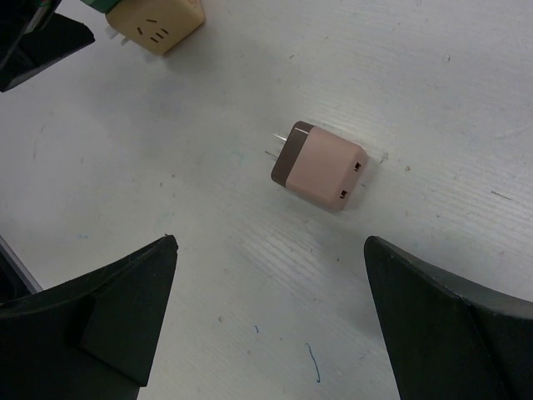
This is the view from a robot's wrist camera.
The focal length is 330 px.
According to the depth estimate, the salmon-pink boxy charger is 7.4 inches from the camera.
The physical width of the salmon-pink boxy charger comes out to 1.9 inches.
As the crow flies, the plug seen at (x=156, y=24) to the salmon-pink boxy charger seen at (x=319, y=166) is 7.1 inches.
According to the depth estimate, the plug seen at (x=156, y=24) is 10.0 inches from the camera.
